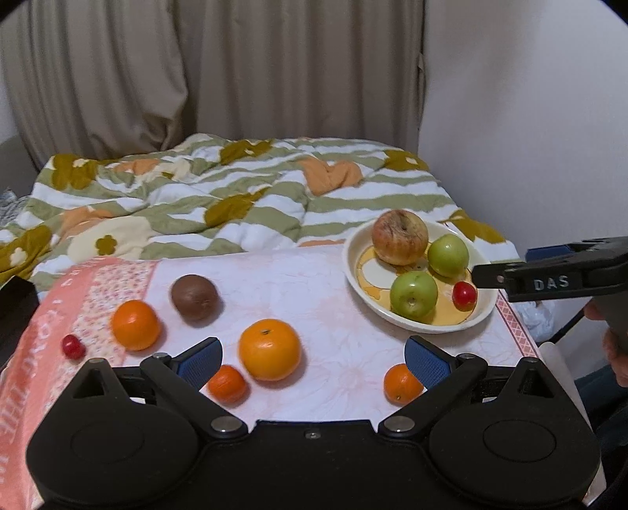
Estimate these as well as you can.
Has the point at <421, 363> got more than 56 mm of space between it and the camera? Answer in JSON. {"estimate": true}
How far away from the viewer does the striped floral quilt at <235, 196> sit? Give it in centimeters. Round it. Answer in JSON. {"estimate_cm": 84}
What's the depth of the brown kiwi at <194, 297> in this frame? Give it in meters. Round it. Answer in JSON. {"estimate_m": 0.29}
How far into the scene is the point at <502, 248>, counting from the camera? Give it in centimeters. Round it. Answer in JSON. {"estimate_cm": 55}
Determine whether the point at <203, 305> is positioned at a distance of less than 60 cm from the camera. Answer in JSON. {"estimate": true}
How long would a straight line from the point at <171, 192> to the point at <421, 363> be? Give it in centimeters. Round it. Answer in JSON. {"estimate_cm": 93}
